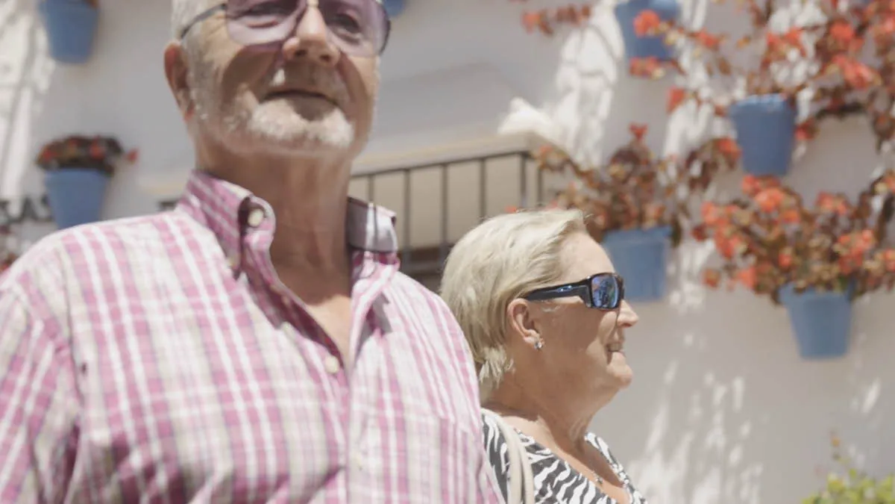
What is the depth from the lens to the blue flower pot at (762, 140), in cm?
522.3
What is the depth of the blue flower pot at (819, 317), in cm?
496.9
